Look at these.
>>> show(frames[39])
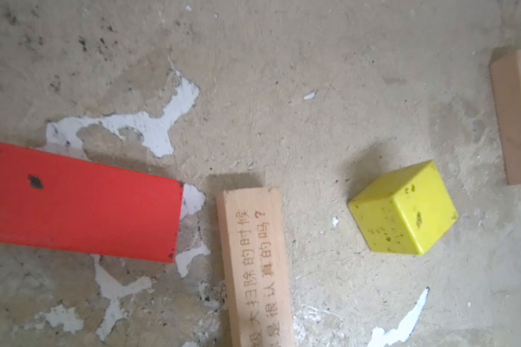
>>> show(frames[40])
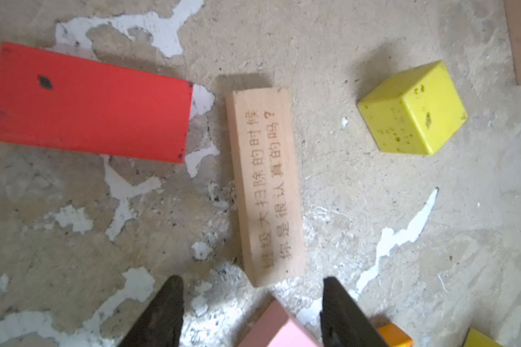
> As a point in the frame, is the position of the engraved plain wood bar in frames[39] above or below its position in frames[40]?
below
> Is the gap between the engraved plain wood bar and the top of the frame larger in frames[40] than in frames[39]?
no
